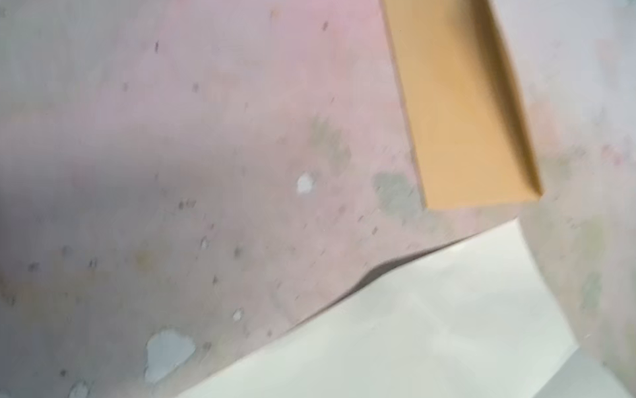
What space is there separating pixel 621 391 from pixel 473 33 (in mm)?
286

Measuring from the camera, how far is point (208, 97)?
0.256 meters

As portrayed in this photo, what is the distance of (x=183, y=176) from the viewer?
239 millimetres

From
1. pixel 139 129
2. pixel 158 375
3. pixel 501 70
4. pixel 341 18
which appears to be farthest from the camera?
pixel 501 70

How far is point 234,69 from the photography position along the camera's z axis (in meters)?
0.266

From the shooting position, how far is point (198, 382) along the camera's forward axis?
0.709 feet

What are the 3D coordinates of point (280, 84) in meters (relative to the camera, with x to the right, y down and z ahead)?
(-0.020, -0.064, 0.273)

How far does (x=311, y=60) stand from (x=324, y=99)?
26mm

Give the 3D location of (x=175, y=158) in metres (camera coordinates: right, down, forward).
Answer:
(-0.066, -0.019, 0.241)

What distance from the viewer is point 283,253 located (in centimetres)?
24.4

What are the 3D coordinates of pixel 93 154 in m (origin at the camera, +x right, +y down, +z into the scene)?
(-0.098, -0.020, 0.230)

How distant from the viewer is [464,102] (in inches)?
12.60

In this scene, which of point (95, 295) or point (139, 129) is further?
point (139, 129)

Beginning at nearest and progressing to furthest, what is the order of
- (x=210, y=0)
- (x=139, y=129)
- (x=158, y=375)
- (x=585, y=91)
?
(x=158, y=375), (x=139, y=129), (x=210, y=0), (x=585, y=91)

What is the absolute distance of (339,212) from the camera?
26.1 cm

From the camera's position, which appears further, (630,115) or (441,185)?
(630,115)

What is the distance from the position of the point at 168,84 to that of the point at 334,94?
92 mm

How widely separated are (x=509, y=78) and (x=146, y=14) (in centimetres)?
25.3

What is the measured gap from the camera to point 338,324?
0.795 ft

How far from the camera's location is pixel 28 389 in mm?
199

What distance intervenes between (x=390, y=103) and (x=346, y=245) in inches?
3.92

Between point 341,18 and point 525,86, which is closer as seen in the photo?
point 341,18

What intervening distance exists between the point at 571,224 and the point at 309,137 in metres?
0.223
